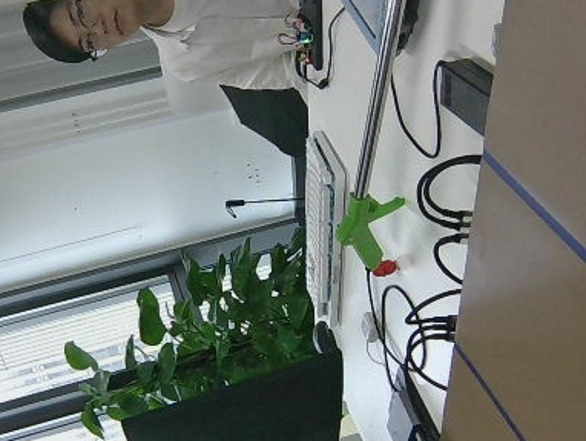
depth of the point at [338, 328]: 1513 mm
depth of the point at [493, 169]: 608 mm
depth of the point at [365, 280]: 1258 mm
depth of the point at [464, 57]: 760 mm
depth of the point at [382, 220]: 1108 mm
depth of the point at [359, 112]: 1083 mm
